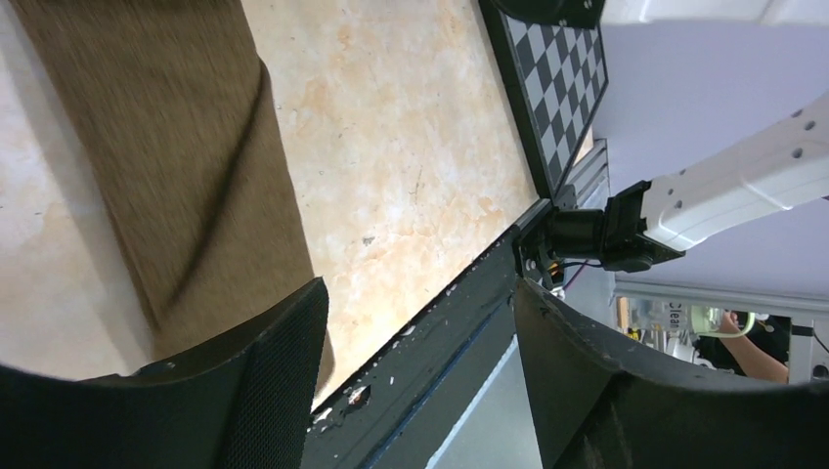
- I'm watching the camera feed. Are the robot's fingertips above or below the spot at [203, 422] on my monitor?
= above
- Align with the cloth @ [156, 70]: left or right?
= left
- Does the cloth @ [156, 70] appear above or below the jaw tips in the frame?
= above
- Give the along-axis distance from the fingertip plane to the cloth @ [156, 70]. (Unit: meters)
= 0.071
